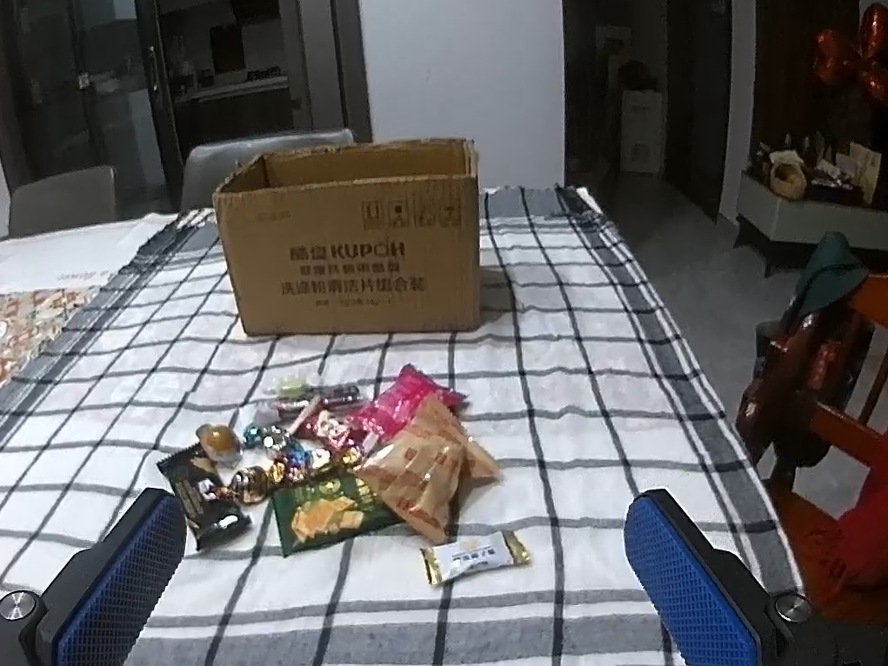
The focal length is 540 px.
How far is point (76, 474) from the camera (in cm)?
36.2
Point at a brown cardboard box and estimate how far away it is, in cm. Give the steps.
Location: (356, 237)
Edges: (223, 246), (477, 233)
Apparent size = √((477 - 223)² + (246 - 233)²) = 254 px
Actual size ≈ 22.7 cm
Distance = focal length × actual size / apparent size = 540 × 22.7 / 254 = 48.3 cm
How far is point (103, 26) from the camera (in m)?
1.49
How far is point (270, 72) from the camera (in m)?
3.46
